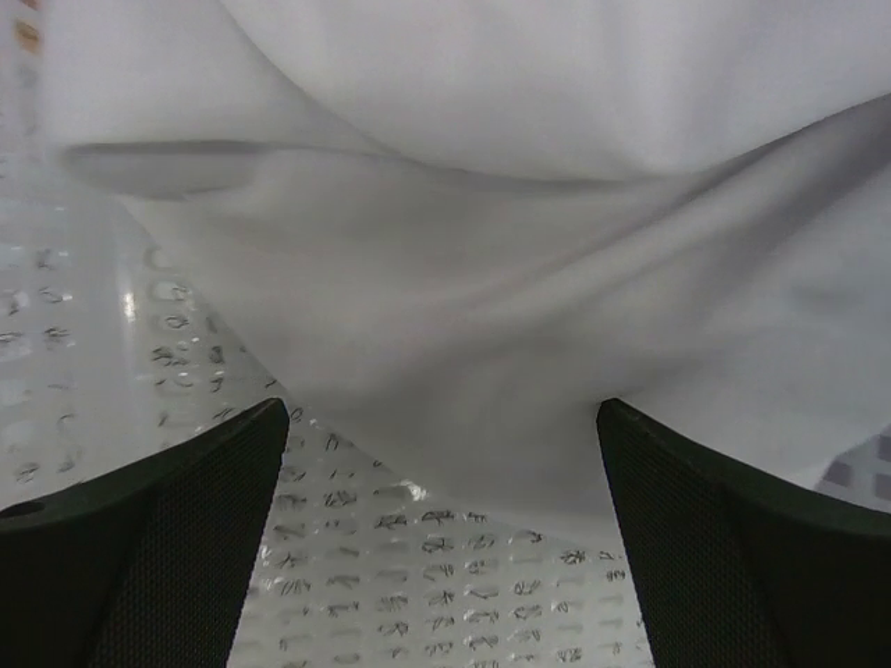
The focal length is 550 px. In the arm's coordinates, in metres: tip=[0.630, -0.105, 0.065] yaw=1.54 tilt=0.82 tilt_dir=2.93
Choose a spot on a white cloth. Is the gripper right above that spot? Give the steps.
White cloth: pixel (478, 219)
Where the gripper would land: (440, 409)
Gap right in the picture ≈ 0.006 m
Gap up in the picture ≈ 0.049 m
Picture right, in the arm's axes = (cos(yaw), sin(yaw)) = (cos(1.54), sin(1.54)) = (0.031, 1.000)
Picture up, in the arm's axes = (-sin(yaw), cos(yaw)) = (-1.000, 0.031)
Move = gap right × picture right + gap up × picture up = 0.006 × (0.031, 1.000) + 0.049 × (-1.000, 0.031) = (-0.049, 0.008) m
Target = tip + move = (0.630, -0.105) + (-0.049, 0.008) = (0.581, -0.097) m
Distance to move = √((-0.049)² + 0.008²) = 0.050 m
Lined up (within 0.02 m)? 0.050 ≥ 0.02, so no
